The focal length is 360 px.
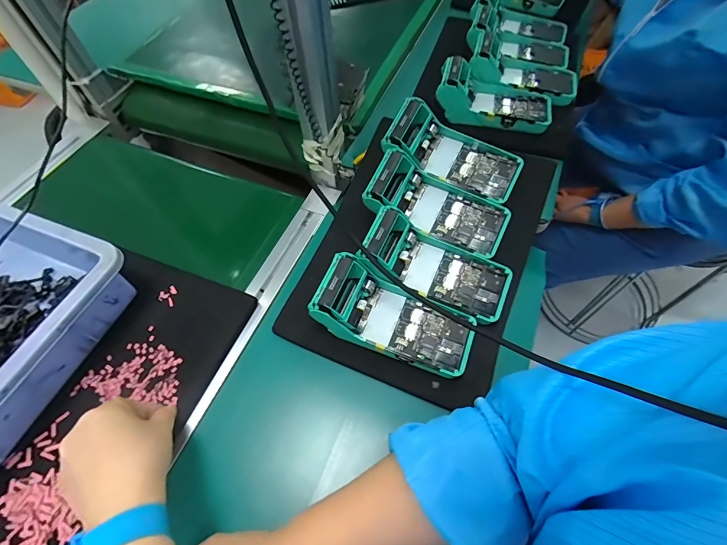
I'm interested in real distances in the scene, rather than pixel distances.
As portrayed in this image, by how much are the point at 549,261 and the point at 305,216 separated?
1.742 feet

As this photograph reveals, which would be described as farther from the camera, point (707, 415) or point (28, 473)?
point (28, 473)

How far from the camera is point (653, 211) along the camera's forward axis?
0.581 metres

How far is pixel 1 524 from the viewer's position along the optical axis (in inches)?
12.81

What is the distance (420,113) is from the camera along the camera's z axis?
1.505 ft

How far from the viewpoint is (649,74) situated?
51.2cm

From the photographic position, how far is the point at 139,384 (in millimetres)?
386

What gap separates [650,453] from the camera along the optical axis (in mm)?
204

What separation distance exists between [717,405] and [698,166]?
0.528m

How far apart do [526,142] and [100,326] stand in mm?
591

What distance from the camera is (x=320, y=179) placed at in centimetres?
54.2

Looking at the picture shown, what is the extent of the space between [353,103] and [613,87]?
421mm

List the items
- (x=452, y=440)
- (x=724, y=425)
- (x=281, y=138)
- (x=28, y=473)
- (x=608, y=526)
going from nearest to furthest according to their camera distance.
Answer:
(x=724, y=425) < (x=608, y=526) < (x=452, y=440) < (x=28, y=473) < (x=281, y=138)

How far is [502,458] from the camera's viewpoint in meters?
0.282

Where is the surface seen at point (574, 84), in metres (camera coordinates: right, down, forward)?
(0.310, -0.276, 0.532)

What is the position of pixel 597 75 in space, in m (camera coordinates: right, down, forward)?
(0.392, -0.329, 0.605)

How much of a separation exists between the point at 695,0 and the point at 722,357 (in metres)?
0.457

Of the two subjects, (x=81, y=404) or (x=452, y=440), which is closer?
(x=452, y=440)

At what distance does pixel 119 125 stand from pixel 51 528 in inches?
23.93

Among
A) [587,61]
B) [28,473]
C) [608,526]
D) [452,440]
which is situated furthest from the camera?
[587,61]

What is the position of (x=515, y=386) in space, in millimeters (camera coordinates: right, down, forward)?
(129, 98, 309)

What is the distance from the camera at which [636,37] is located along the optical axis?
48.2 centimetres

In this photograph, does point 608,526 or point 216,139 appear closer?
point 608,526
